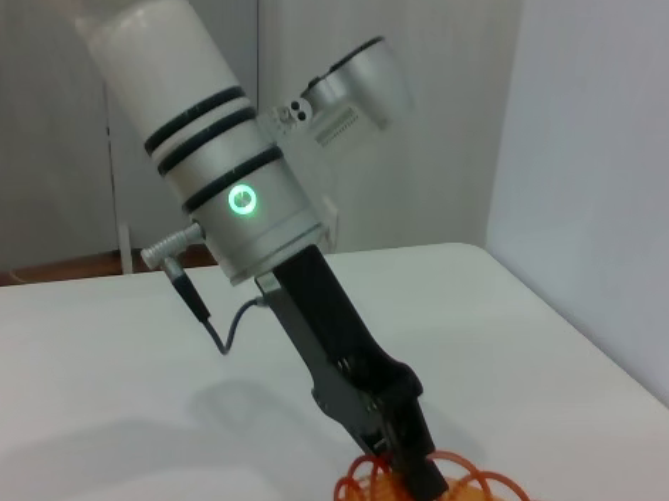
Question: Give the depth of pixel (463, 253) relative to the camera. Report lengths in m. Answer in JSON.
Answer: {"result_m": 0.917}

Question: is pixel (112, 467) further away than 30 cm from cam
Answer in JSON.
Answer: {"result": true}

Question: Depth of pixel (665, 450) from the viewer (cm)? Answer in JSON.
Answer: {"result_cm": 63.9}

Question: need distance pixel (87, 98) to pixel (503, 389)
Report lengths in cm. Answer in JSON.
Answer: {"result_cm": 151.7}

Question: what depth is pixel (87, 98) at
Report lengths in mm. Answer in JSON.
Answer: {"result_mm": 1958}

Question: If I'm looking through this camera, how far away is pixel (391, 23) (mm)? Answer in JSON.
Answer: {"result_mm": 1381}

